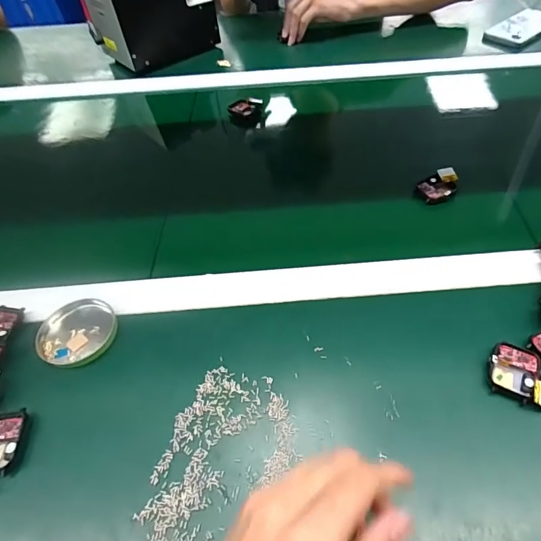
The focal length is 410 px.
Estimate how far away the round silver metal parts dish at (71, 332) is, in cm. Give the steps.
Edges: (36, 333), (116, 333)
Physical span ≈ 7.3 cm
Apparent span = 116 - 36 = 80 px
Distance = focal length * physical span / apparent span = 410 * 7.3 / 80 = 37.4 cm
